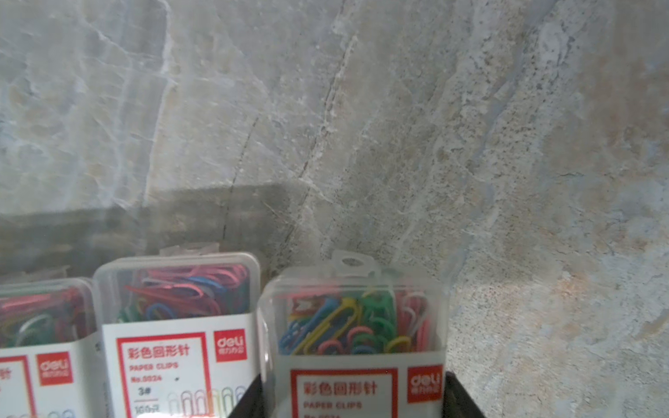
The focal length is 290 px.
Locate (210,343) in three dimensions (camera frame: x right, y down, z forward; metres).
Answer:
(-0.040, 0.041, 0.096)

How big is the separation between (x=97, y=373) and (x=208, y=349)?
0.039 metres

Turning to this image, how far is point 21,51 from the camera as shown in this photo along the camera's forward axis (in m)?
0.119

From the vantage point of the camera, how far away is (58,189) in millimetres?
120

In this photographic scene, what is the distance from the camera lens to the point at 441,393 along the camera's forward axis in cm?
7.6

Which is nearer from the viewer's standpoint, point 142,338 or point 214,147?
point 142,338

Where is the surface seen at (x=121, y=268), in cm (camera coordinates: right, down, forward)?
(-7.0, 1.9, 10.1)

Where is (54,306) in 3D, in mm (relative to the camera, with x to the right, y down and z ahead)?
(-91, 30, 100)

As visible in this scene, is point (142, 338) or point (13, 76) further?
point (13, 76)

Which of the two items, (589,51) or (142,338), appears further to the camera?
(589,51)

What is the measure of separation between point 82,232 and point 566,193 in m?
0.198

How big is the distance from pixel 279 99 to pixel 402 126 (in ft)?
0.164

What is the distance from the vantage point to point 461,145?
12.1 centimetres

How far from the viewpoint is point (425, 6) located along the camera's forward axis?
11.9 cm

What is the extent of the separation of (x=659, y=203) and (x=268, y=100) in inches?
6.78

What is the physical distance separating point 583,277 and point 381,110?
111 millimetres

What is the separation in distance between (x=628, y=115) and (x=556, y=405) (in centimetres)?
12.3

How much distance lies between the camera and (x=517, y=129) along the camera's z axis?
0.395 ft

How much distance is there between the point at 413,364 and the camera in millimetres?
77

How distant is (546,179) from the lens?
0.121m

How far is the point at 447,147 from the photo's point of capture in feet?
0.396
